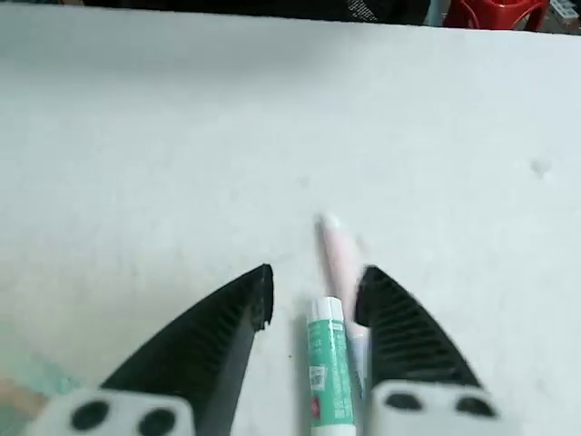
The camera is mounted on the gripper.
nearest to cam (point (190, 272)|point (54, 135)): point (190, 272)
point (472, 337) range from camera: 11.0 inches
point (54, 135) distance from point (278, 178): 7.9 inches
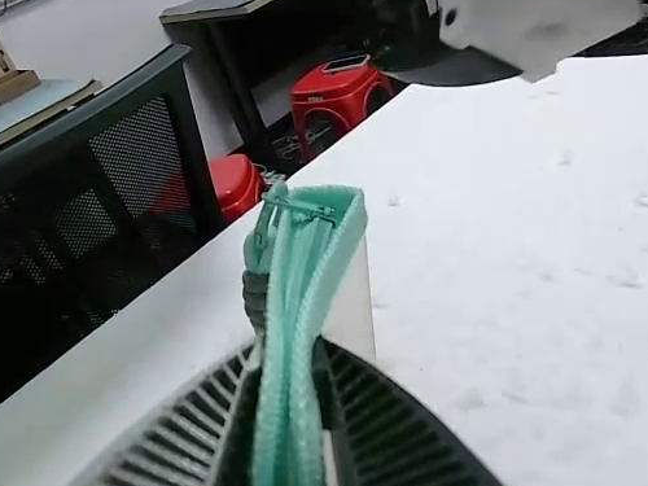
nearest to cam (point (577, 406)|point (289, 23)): point (577, 406)
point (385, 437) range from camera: 3.8 inches
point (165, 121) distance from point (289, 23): 86.0 inches
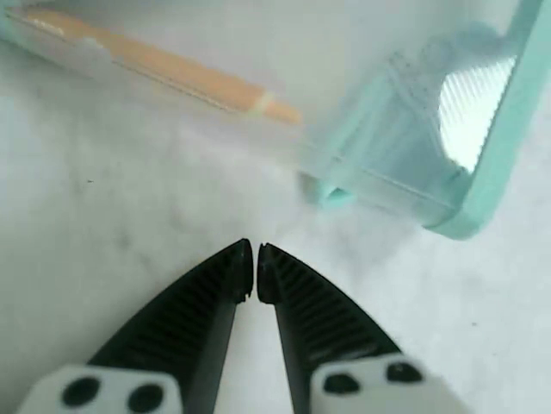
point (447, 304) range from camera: 7.3 inches
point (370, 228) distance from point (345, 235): 0.5 inches
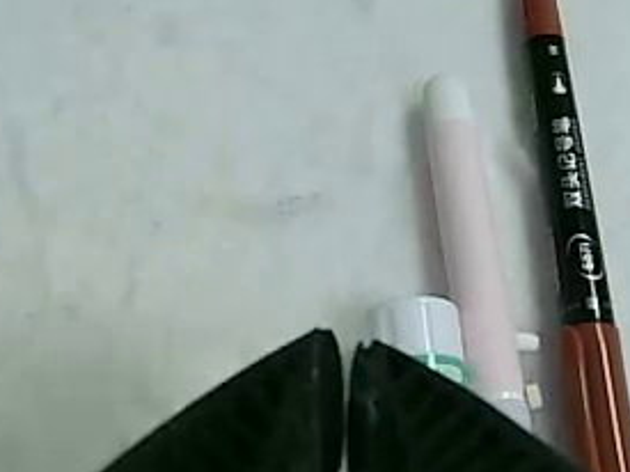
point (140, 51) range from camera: 13.0 inches
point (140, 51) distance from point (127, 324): 3.7 inches
